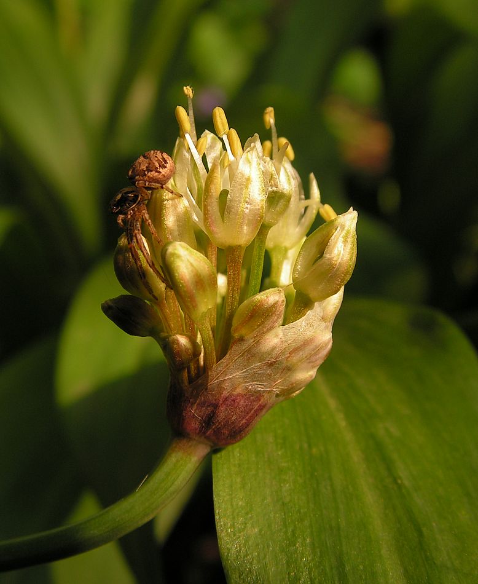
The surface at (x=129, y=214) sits 0.06 m from the camera.
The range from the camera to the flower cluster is 0.06 m.
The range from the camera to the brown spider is 0.06 m.
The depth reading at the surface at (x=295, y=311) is 0.06 m.
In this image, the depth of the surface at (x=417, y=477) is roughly 0.06 m.
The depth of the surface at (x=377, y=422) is 0.06 m.
